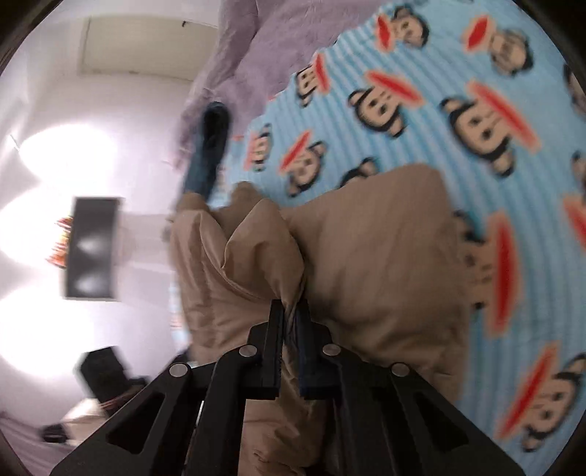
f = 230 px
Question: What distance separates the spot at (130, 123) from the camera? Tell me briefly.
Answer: 141.3 centimeters from the camera.

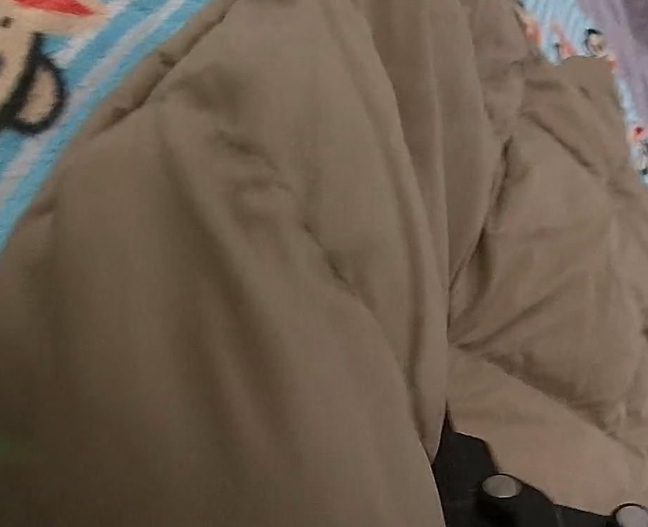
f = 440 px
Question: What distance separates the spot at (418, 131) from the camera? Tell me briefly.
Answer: 10.4 centimeters from the camera.

